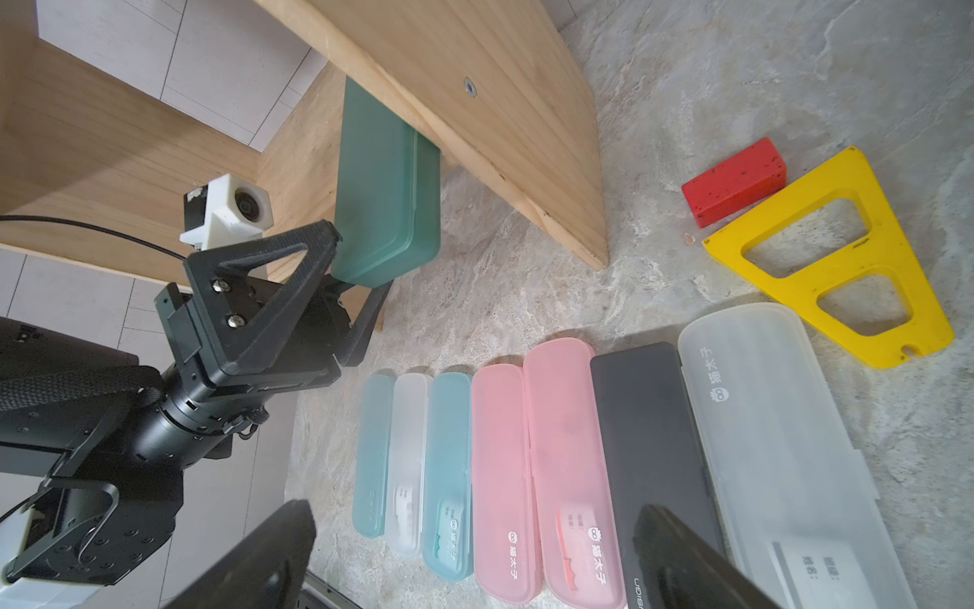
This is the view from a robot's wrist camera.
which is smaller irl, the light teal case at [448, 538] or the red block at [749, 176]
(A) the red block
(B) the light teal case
(A) the red block
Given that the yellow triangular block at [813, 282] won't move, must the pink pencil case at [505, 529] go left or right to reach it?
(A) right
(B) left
(A) right
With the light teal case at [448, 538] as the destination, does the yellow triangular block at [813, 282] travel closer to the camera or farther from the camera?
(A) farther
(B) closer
(A) farther
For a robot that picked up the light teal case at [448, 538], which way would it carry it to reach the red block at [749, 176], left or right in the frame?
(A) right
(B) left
(A) right
